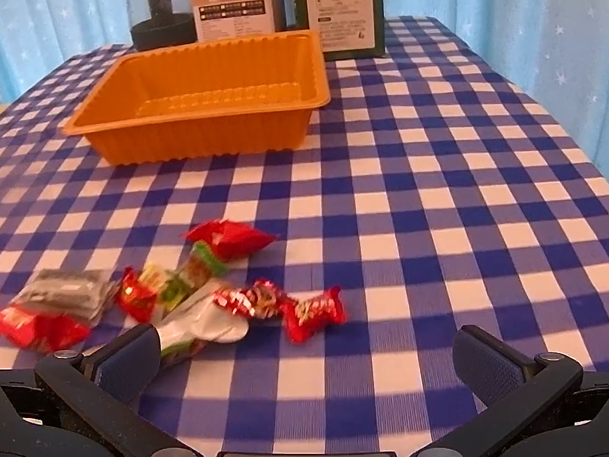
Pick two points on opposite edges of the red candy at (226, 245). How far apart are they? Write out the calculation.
Actual span ~ 3.0 cm
Edges: (220, 260), (236, 222)
Span in the image = sqrt((236 - 220)**2 + (260 - 222)**2) = 41 px
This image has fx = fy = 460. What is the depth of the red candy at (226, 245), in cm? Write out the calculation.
Distance = focal length * actual span / span in the image = 460 * 3.0 / 41 = 33.7 cm
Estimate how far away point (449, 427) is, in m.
0.220
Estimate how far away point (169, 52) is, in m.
0.554
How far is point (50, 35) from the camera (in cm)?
114.5
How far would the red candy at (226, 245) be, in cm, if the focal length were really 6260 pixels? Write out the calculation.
Distance = focal length * actual span / span in the image = 6260 * 3.0 / 41 = 458.0 cm
